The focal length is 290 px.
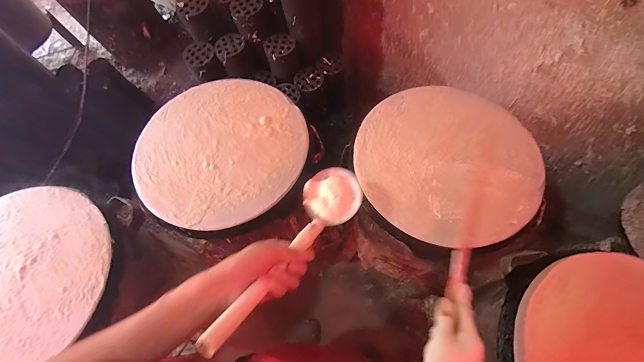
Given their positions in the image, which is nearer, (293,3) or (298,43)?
(293,3)

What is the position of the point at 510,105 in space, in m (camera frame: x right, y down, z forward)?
(0.670, -0.270, 1.036)

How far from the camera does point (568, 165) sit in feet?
3.654

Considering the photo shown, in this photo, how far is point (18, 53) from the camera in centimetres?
102.4

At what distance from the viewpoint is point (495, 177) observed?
570 mm

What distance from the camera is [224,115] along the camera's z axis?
669mm

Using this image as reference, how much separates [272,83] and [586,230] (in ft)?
4.652

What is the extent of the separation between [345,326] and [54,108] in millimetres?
1372

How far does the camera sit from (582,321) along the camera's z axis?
473 mm

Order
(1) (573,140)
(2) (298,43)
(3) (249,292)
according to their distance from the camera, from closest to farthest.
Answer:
(3) (249,292) < (2) (298,43) < (1) (573,140)

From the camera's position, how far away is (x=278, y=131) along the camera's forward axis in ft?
2.115

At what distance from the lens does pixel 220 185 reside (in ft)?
1.940

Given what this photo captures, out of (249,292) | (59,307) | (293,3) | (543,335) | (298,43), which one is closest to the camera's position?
(249,292)

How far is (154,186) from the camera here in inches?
23.90

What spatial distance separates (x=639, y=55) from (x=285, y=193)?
0.962 m

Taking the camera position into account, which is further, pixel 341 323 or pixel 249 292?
pixel 341 323

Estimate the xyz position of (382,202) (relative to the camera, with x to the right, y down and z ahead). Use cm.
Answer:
(12.0, 4.3, 57.7)

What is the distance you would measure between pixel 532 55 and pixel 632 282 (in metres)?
0.683

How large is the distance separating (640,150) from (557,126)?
231mm

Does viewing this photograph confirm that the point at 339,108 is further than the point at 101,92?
No

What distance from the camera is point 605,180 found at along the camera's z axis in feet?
3.510

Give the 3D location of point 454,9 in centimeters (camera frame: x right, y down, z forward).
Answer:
(41.1, -53.3, 90.8)

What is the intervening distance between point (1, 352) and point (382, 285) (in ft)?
3.721
